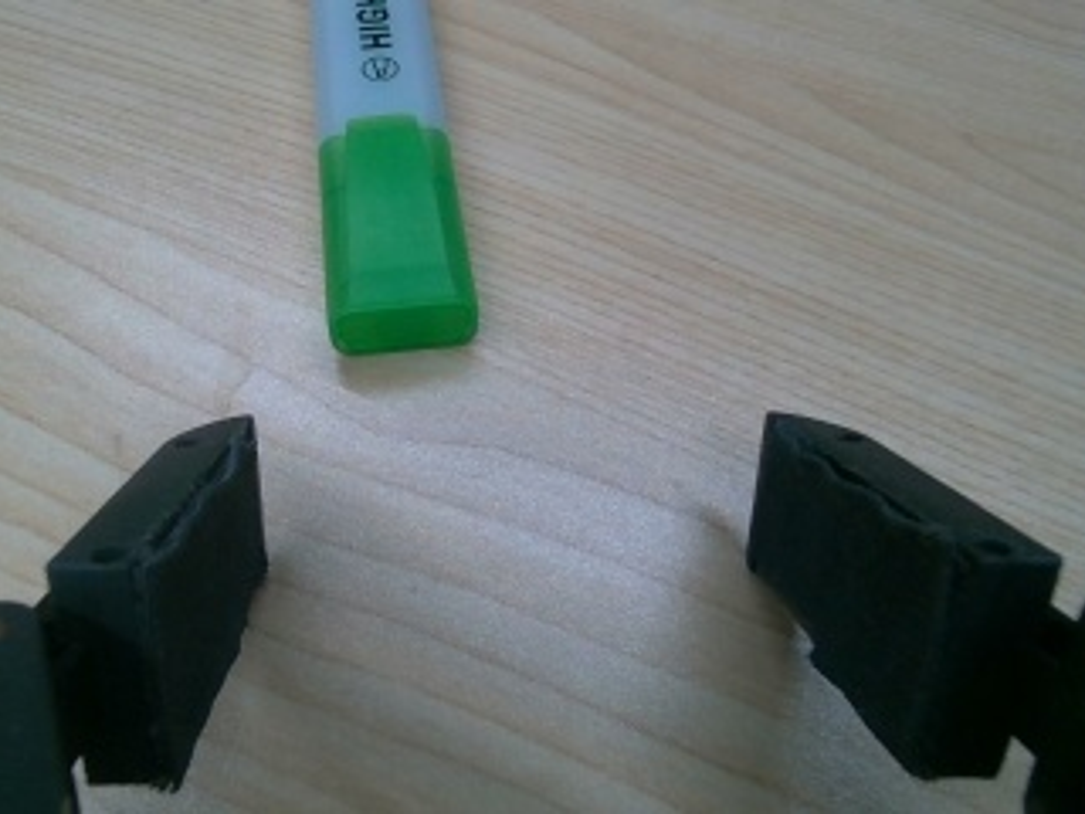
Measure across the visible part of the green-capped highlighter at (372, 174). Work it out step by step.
True span ≈ 2.3 cm
Endpoints: (320, 178), (452, 170)
Apparent span = √((452 - 320)² + (178 - 170)²) = 132 px
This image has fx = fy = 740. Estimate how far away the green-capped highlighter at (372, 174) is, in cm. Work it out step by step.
Distance = focal length · true span / apparent span = 740 · 2.3 / 132 = 12.9 cm
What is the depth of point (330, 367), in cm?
12.5
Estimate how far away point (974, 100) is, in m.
0.16
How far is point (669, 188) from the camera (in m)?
0.15
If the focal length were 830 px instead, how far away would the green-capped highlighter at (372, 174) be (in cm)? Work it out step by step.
Distance = focal length · true span / apparent span = 830 · 2.3 / 132 = 14.5 cm
